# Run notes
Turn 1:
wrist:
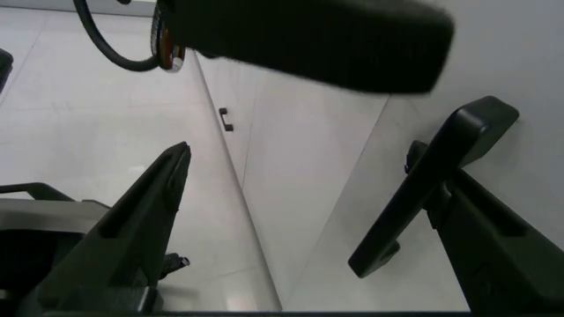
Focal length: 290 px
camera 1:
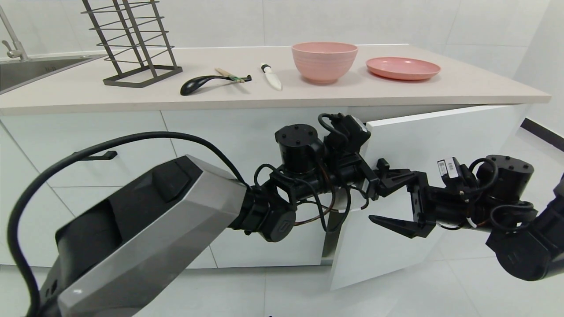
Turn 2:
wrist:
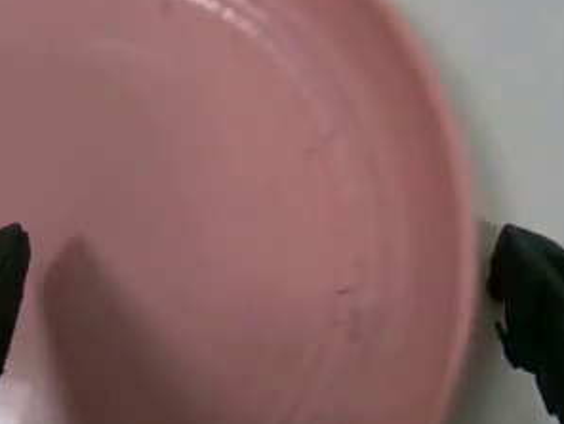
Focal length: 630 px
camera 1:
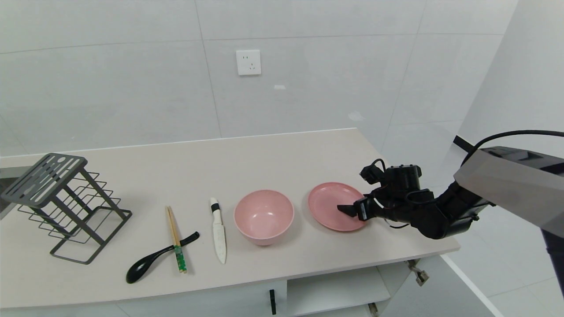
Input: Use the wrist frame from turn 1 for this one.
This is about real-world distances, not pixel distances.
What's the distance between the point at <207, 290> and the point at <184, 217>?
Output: around 22cm
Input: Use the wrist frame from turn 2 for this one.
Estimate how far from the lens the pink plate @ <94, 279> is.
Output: around 12cm
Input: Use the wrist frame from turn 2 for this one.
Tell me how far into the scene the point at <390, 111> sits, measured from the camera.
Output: around 12cm
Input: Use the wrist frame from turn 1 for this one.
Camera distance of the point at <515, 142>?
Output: around 14cm
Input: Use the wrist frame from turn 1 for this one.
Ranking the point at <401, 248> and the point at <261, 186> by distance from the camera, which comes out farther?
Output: the point at <261, 186>
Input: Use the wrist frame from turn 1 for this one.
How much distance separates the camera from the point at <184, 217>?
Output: around 81cm
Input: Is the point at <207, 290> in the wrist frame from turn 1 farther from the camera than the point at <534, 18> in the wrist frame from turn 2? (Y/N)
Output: Y
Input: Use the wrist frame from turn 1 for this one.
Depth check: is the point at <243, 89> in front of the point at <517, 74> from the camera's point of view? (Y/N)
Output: N
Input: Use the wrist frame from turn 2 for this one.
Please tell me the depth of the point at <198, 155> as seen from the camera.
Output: around 13cm
